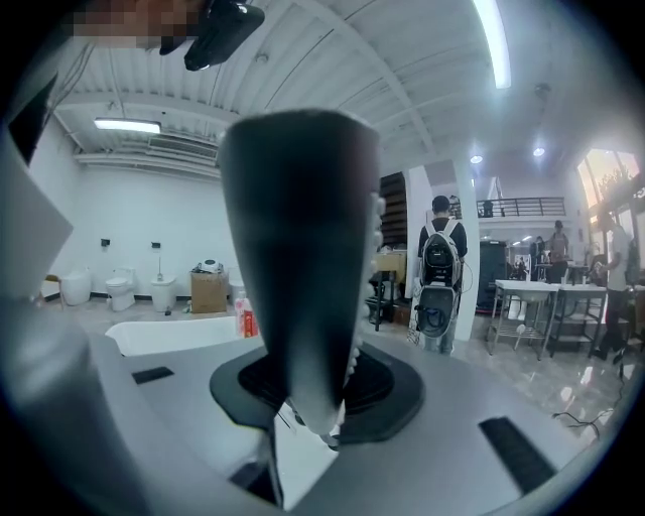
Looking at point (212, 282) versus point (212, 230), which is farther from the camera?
point (212, 230)

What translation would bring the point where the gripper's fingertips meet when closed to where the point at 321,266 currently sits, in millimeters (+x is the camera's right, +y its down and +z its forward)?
(7, -49, -48)

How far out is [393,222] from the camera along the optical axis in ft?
12.421

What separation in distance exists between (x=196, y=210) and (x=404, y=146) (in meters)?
4.159

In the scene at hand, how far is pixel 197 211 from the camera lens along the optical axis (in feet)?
8.447

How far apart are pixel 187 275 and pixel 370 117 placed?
420.2 cm

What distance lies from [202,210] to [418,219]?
14.410 ft

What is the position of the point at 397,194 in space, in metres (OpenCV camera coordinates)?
(1.691, -1.382, 3.091)

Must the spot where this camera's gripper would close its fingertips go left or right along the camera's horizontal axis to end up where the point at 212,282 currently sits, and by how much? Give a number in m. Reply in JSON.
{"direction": "left", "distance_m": 1.783}

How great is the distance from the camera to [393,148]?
7.148 feet

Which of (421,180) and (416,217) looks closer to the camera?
(416,217)

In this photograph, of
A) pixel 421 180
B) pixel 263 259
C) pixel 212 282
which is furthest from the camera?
pixel 421 180

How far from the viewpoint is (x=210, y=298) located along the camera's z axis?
6.897 ft

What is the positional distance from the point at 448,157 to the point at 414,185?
84.1cm

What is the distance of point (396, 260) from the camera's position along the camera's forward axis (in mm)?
2321

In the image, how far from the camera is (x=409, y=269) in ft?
7.657

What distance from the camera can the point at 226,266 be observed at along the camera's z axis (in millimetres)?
3006

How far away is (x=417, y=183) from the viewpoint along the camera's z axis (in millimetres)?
2665

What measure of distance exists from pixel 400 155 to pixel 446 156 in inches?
30.47

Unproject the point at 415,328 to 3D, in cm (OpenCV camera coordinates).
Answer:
(113.3, 88.8, 157.6)

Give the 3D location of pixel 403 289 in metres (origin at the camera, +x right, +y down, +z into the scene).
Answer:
(1.527, 0.653, 2.629)

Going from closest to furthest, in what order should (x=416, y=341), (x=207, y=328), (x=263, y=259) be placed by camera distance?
1. (x=263, y=259)
2. (x=207, y=328)
3. (x=416, y=341)

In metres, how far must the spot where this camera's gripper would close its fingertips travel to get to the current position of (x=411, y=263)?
2.662

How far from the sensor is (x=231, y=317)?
2.772 feet

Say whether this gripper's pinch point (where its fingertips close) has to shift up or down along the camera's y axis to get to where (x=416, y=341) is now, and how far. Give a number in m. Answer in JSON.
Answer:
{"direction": "down", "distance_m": 1.005}

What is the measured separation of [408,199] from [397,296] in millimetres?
1774

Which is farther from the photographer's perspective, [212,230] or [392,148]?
[212,230]
